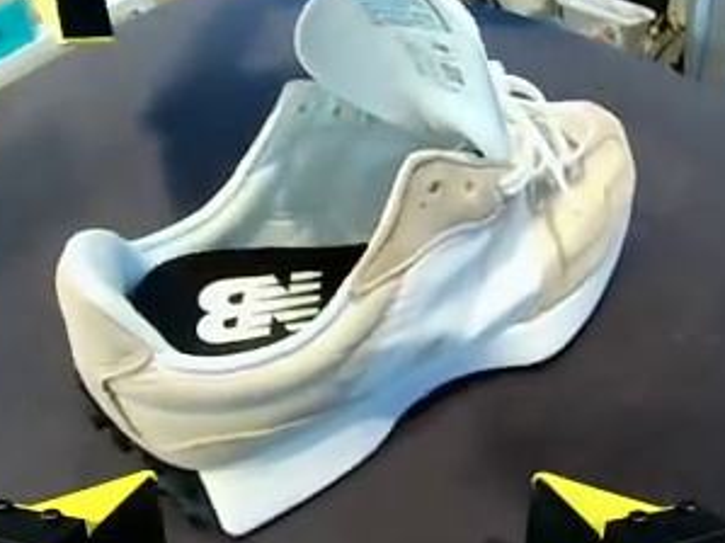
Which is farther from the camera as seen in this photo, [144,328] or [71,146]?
[71,146]

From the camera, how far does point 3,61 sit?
116.9cm

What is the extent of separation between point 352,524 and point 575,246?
143mm

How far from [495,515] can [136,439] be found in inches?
5.28

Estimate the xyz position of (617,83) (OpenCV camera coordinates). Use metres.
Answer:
(0.223, -0.165, 0.389)

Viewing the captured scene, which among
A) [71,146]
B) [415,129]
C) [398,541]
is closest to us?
[398,541]

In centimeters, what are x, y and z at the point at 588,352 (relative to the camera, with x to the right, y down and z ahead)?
(10.5, 3.7, 22.0)

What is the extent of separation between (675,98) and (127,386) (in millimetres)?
450

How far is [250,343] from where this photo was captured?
165 millimetres

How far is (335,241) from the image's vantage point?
0.719 ft

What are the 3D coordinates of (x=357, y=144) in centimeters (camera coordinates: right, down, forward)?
(-0.2, -5.2, 20.5)

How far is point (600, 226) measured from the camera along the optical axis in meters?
0.205

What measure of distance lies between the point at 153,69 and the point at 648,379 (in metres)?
0.619

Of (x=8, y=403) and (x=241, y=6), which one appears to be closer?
(x=8, y=403)

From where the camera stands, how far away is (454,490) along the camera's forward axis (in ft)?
0.614

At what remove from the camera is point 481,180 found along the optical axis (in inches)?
5.99

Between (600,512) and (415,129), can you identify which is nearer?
(600,512)

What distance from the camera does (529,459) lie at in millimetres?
191

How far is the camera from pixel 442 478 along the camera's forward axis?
0.628 ft

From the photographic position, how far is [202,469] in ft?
0.542

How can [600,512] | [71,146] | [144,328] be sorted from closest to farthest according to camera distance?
1. [600,512]
2. [144,328]
3. [71,146]

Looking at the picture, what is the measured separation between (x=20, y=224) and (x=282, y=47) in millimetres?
338

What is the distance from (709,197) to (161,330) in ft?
1.067
